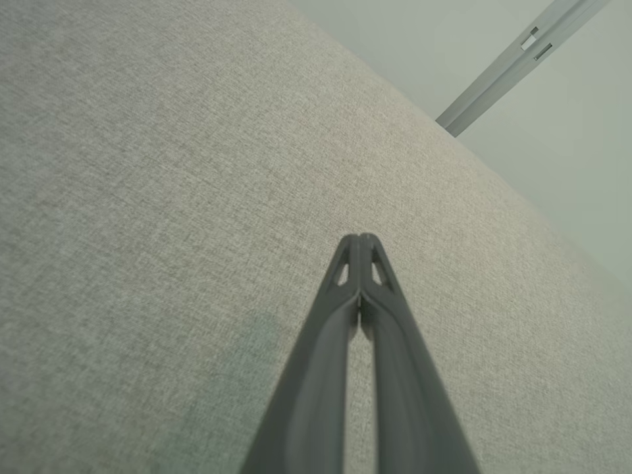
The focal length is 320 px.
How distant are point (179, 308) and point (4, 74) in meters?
0.125

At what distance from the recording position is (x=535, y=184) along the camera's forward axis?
71.1 cm

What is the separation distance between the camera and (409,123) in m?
0.311

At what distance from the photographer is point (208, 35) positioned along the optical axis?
8.45 inches

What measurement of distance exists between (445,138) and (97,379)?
1.201 feet

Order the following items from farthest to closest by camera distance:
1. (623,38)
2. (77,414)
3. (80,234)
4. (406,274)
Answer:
(623,38) → (406,274) → (80,234) → (77,414)

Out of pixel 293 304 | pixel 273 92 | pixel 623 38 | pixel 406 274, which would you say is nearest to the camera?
pixel 293 304

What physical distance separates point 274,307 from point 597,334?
13.04 inches

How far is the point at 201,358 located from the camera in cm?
12.5

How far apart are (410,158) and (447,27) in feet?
1.462

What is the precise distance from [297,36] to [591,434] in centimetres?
39.6

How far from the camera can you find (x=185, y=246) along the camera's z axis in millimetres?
140

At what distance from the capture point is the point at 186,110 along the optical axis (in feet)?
0.568

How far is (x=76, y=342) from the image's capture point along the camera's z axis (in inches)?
4.35

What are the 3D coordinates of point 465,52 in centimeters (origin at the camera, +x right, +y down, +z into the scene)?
(28.1, -35.1, 56.1)

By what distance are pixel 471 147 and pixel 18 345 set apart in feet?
2.579

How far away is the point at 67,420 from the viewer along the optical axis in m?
0.102

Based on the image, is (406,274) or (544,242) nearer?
(406,274)

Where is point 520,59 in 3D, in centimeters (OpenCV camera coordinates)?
(38.4, -33.5, 54.5)

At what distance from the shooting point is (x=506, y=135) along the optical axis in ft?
2.156

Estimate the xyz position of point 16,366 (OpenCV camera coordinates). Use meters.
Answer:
(-0.090, 0.039, 0.102)

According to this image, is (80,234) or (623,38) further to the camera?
(623,38)

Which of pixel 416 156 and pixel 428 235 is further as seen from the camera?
pixel 416 156
